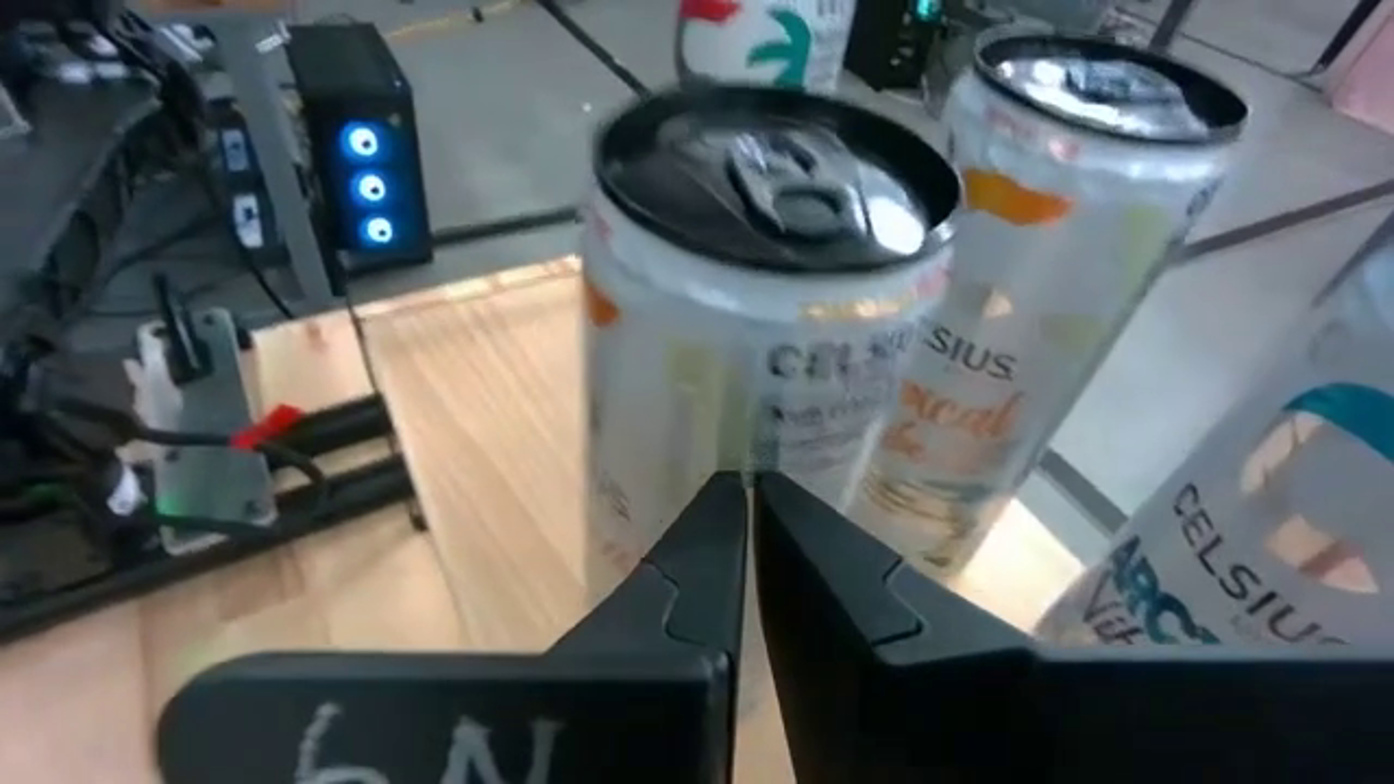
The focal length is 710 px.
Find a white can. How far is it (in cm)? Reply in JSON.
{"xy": [776, 199], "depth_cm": 9.7}
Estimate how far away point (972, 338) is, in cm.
16.3
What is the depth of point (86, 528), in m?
0.318
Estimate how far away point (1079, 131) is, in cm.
13.0
